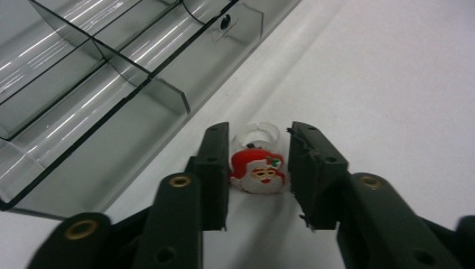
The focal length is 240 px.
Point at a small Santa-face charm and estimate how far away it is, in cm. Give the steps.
Pixel: (255, 176)
Edge pixels: (234, 170), (279, 170)
Apparent span = 279 - 234 = 45 px
Physical span ≈ 1.7 cm
Depth = focal length · physical span / apparent span = 240 · 1.7 / 45 = 9.1 cm
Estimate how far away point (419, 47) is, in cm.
14.1
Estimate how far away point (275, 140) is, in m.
0.115
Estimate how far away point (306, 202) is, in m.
0.075
